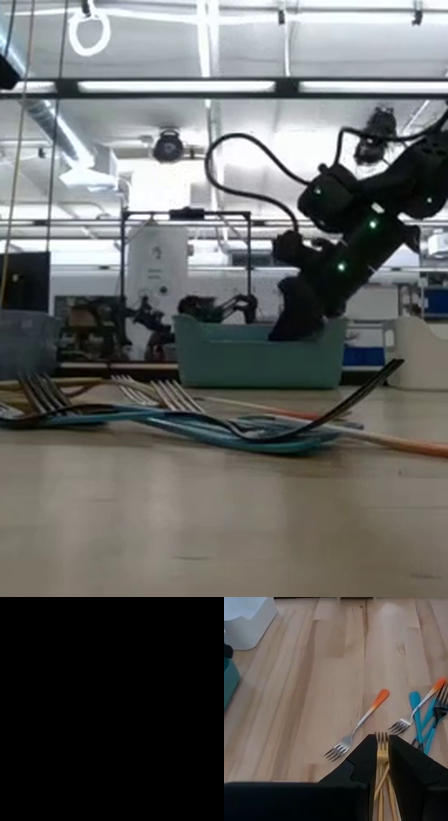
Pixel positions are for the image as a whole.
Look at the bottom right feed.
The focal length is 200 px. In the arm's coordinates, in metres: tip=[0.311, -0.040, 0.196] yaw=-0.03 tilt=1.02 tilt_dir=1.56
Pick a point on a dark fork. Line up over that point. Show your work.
Dark fork: pixel (444, 698)
Going straight down, the gripper lands at: (379, 819)
Offset right in the image ≈ 0.129 m
Offset up in the image ≈ 0.198 m
Image right, in the arm's axes = (cos(yaw), sin(yaw)) = (cos(-0.03), sin(-0.03)) = (1.000, -0.030)
Image up, in the arm's axes = (-sin(yaw), cos(yaw)) = (0.030, 1.000)
Move = offset right × image right + offset up × image up = 0.129 × (1.000, -0.030) + 0.198 × (0.030, 1.000) = (0.135, 0.194) m
New position = tip + move = (0.311, -0.040) + (0.135, 0.194) = (0.446, 0.154) m
Length of the move = √(0.135² + 0.194²) = 0.236 m
Lined up to begin with (within 0.02 m)? 0.236 ≥ 0.02, so no
